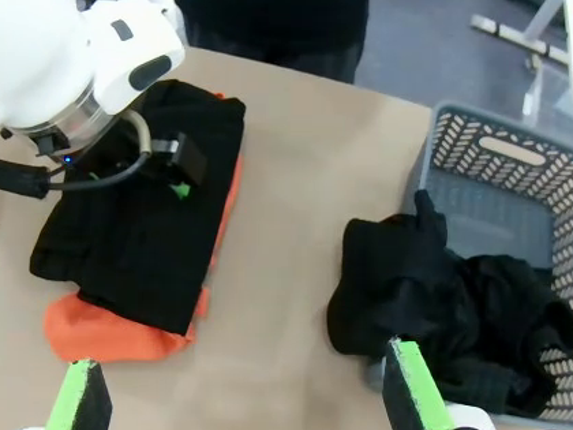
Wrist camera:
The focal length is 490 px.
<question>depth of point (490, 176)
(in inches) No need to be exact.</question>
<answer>It's 23 in away.</answer>
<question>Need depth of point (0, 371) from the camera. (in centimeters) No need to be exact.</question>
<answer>The camera is 48 cm from point (0, 371).</answer>
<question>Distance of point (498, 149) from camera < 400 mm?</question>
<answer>no</answer>
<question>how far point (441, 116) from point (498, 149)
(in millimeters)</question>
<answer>Just about 91 mm.</answer>
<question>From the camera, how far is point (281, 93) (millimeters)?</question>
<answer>It's about 638 mm away.</answer>
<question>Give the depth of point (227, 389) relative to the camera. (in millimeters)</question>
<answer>I'd say 496 mm.</answer>
